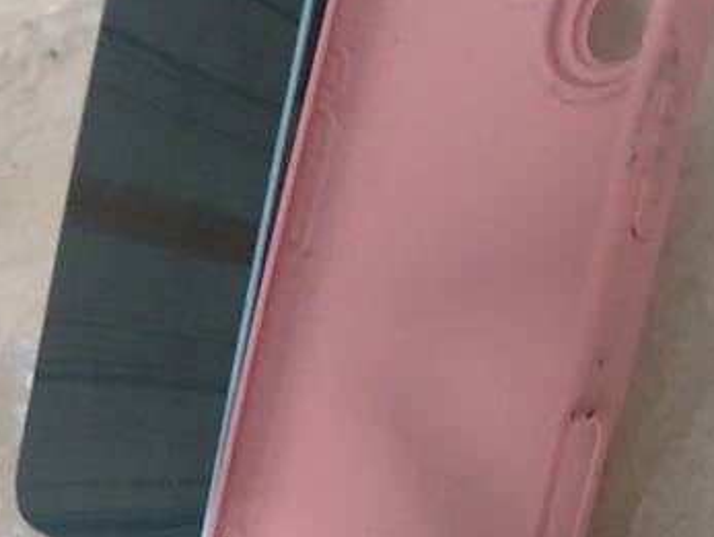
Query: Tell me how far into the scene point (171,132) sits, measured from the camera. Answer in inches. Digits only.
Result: 6.9
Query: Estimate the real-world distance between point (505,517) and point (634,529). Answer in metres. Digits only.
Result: 0.018
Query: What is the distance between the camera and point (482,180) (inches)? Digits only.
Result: 5.1
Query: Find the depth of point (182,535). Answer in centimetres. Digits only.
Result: 15.2
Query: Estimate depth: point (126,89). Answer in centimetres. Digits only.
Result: 18.9
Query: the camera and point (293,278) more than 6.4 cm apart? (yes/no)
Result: Yes
